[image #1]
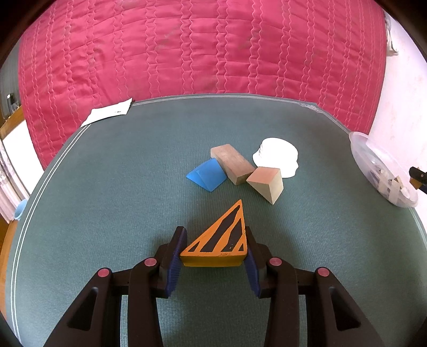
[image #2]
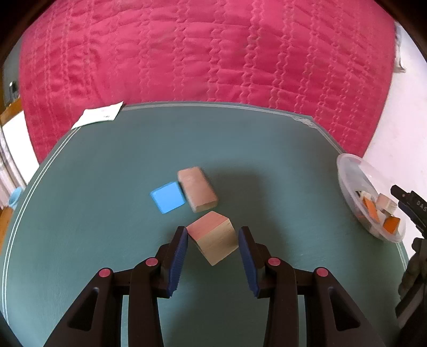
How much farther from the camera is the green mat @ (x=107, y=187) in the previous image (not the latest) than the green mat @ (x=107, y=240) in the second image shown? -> 0.031m.
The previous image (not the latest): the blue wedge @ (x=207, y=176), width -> 0.032m.
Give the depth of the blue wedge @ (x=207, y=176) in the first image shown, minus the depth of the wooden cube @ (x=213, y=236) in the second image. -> 0.055m.
